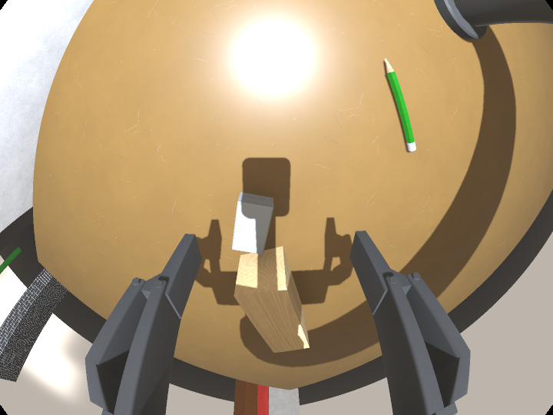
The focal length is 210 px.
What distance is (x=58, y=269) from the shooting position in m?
0.29

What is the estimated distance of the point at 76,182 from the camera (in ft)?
0.66

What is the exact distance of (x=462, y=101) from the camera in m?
0.17

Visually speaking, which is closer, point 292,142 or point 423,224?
point 292,142

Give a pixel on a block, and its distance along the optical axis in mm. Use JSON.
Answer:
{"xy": [252, 223], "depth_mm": 208}

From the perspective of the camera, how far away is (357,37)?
14.5cm

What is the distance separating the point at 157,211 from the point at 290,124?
18.2 centimetres

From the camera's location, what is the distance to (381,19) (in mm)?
133

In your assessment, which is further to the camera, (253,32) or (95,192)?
(95,192)

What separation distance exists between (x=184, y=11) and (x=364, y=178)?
25.7 centimetres

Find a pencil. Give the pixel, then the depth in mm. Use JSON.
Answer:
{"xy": [401, 107], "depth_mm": 169}

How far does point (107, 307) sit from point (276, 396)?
228.8cm

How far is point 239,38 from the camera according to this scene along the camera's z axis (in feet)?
0.48

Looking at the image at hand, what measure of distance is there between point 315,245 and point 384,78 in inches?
8.12

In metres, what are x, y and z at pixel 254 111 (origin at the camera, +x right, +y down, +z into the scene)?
(-0.020, -0.089, 0.181)

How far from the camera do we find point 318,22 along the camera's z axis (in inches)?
5.51

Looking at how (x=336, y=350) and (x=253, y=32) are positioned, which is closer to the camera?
(x=253, y=32)

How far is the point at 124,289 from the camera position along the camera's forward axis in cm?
29.9

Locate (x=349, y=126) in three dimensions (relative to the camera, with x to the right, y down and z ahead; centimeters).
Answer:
(7.2, -8.0, 18.9)
